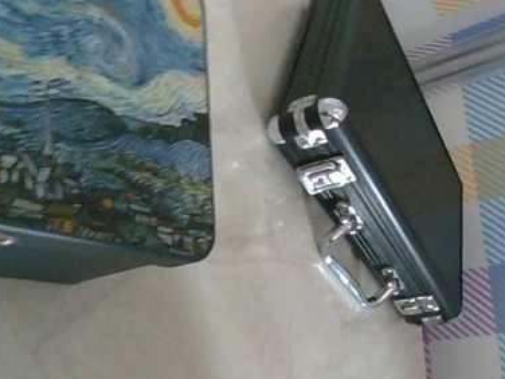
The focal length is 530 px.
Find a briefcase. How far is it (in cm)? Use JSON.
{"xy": [353, 129], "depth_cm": 38.3}
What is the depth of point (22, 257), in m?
0.179
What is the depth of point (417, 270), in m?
0.492
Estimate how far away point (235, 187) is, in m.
0.355
